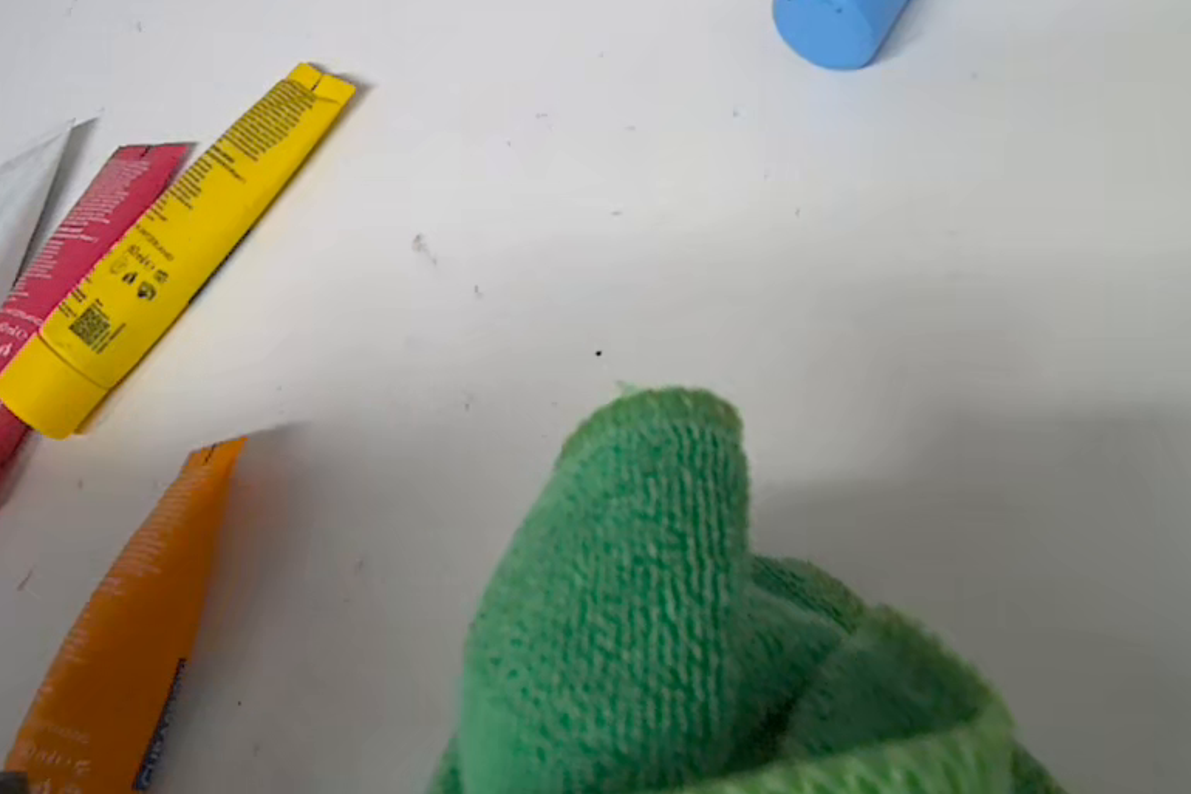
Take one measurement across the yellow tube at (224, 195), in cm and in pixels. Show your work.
Actual size ~ 13.4 cm
Opposite edges: (22, 417), (334, 76)
Size in the image = sqrt((334 - 22)**2 + (417 - 76)**2) = 462 px
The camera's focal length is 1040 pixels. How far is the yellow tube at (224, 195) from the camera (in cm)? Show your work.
Distance = focal length * actual size / size in the image = 1040 * 13.4 / 462 = 30.2 cm
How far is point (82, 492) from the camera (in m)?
0.31
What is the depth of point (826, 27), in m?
0.23
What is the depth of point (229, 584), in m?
0.27
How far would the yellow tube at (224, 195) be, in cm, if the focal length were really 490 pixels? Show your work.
Distance = focal length * actual size / size in the image = 490 * 13.4 / 462 = 14.2 cm
